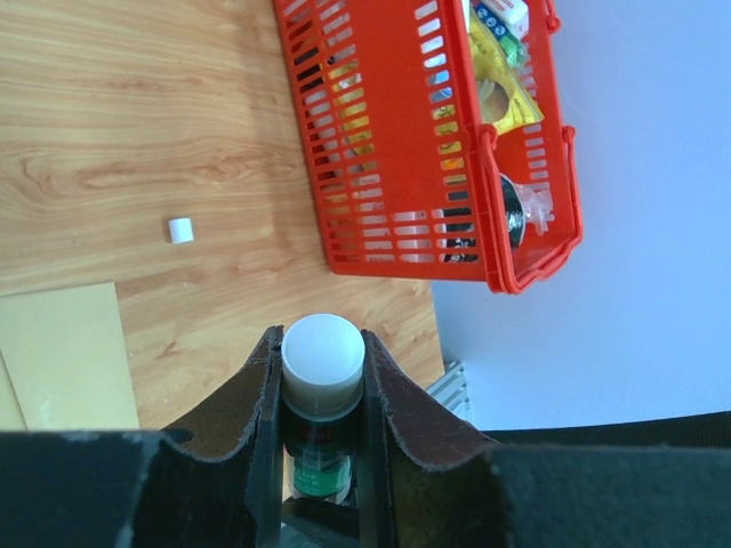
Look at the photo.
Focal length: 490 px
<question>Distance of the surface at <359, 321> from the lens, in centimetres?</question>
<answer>The surface at <359, 321> lies at roughly 67.9 centimetres from the camera.</answer>
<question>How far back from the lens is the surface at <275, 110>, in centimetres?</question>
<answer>The range from the camera to the surface at <275, 110> is 57.5 centimetres.</answer>
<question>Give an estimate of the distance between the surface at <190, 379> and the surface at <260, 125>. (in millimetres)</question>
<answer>The direct distance between the surface at <190, 379> and the surface at <260, 125> works out to 290 millimetres.</answer>
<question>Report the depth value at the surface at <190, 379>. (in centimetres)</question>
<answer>The z-distance from the camera to the surface at <190, 379> is 45.0 centimetres.</answer>
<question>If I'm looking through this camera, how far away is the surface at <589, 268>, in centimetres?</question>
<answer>Seen from the camera, the surface at <589, 268> lies at a depth of 77.4 centimetres.</answer>
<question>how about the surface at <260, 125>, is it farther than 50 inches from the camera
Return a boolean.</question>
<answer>False</answer>
